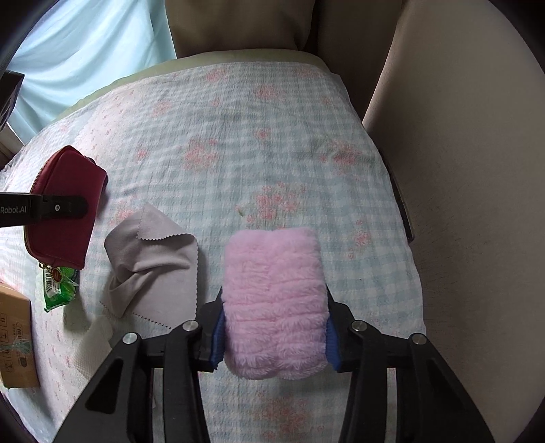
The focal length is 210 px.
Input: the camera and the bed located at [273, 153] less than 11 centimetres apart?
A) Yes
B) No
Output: B
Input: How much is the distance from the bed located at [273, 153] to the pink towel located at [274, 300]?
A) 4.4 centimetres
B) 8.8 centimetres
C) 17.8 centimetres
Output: C
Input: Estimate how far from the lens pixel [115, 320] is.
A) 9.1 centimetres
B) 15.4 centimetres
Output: B
